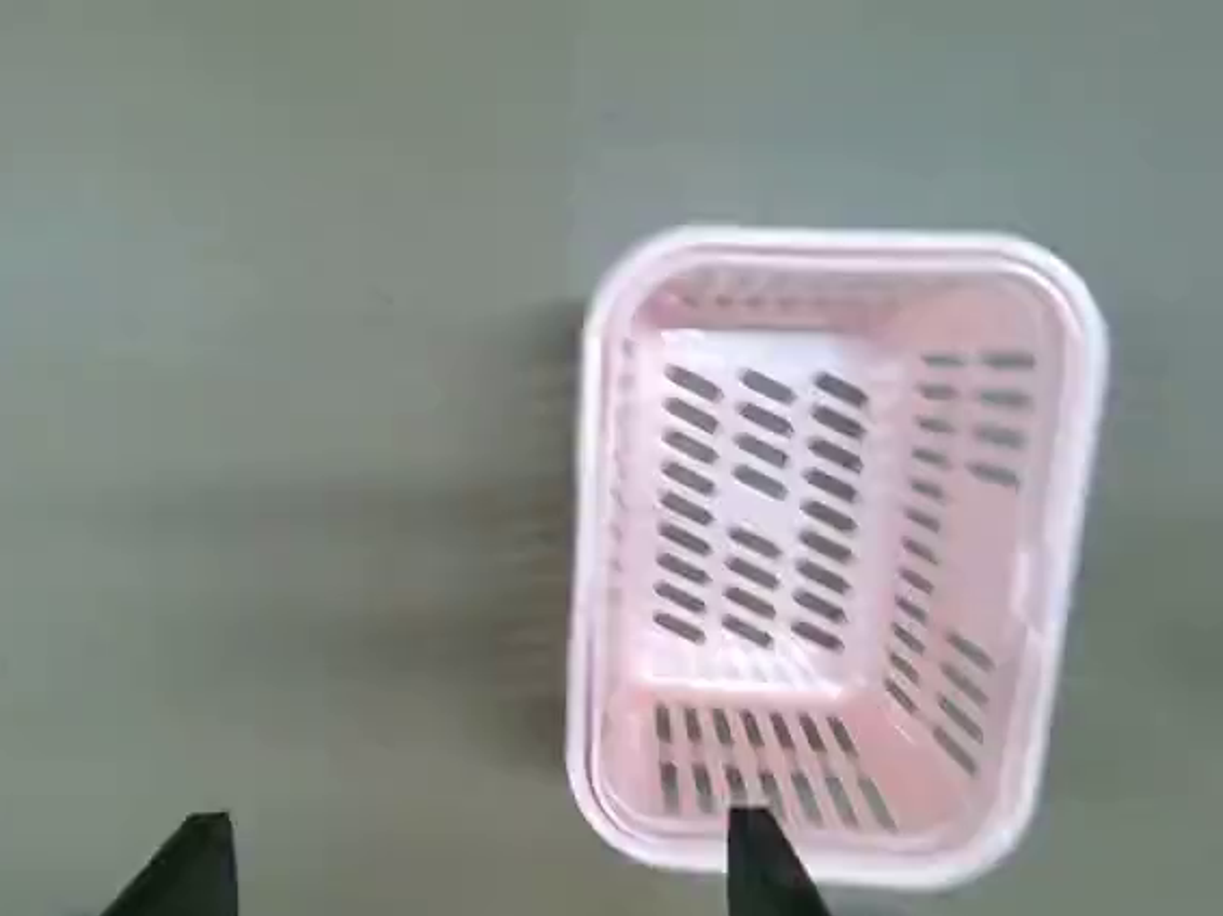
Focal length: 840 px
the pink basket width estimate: 20.1 centimetres
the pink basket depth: 47.6 centimetres
